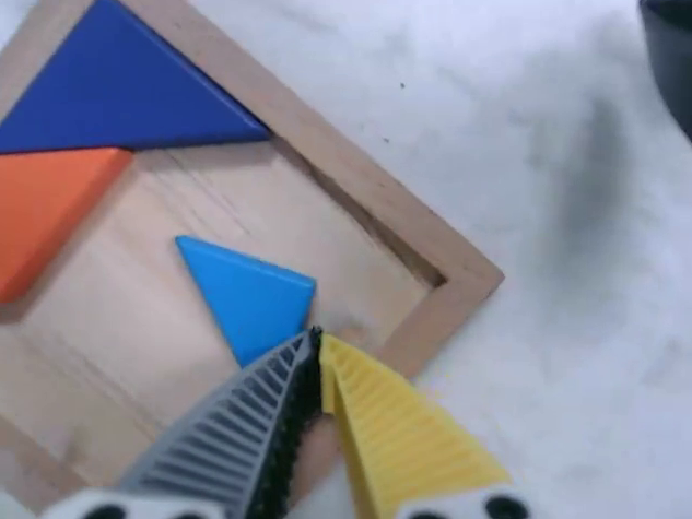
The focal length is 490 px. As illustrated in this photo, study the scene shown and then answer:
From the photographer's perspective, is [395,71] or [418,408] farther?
[395,71]

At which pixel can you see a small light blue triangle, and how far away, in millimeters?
(251, 297), 123 millimeters

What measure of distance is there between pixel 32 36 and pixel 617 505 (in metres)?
0.187

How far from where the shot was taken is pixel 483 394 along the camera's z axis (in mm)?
128

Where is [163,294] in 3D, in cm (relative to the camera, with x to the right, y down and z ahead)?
(-4.7, 0.9, 12.7)

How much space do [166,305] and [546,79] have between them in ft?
0.363

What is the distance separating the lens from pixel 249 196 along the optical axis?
12.4 cm

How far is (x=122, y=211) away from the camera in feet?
0.412

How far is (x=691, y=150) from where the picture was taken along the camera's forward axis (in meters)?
0.122

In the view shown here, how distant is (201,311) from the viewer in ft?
0.418

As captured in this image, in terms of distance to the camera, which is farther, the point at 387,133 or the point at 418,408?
the point at 387,133

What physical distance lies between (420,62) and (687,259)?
83 millimetres

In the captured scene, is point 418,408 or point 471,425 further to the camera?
point 471,425

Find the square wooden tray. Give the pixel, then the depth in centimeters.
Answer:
(435, 262), 11.7 centimeters

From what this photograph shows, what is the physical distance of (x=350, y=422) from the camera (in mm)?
95

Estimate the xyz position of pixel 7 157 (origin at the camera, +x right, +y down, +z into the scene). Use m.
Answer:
(-0.081, -0.024, 0.118)

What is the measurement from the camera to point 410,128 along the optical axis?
0.124m

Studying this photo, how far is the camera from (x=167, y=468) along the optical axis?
0.082 meters

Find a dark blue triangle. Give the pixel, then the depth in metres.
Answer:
(118, 90), 0.116 metres

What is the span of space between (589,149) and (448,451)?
3.24 inches
